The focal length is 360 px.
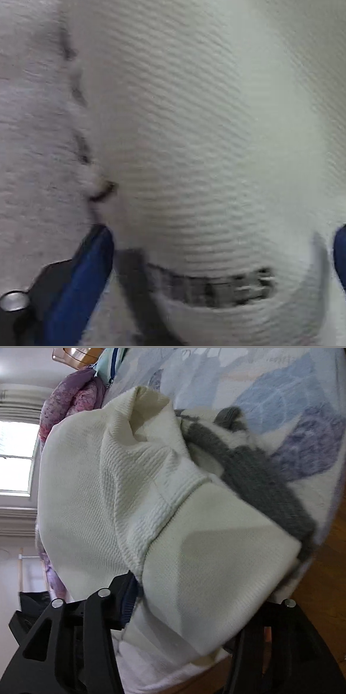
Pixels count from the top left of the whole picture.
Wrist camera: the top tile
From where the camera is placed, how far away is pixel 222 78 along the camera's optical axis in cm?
9.5

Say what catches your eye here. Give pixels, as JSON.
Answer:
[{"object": "white sweater", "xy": [259, 38]}]

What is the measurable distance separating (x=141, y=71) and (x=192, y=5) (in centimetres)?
2.3

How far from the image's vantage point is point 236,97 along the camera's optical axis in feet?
0.318

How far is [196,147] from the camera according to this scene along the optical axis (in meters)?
0.095

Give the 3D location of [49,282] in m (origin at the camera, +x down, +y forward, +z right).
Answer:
(0.030, 0.092, -0.034)

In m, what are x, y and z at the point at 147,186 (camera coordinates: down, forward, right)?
(0.004, 0.100, -0.007)

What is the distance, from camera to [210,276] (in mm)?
101

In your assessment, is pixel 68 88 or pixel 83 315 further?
pixel 68 88

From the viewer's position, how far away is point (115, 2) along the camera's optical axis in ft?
0.307

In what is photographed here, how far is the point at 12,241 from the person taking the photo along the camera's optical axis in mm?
195

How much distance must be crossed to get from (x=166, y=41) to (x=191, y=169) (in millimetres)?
35

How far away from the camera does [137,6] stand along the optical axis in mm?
92

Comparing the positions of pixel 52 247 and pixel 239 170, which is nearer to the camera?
pixel 239 170

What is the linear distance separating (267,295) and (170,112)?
2.40 inches

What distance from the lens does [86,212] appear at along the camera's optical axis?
21.5 centimetres

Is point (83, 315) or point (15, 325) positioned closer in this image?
point (15, 325)

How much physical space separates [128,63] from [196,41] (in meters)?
0.020
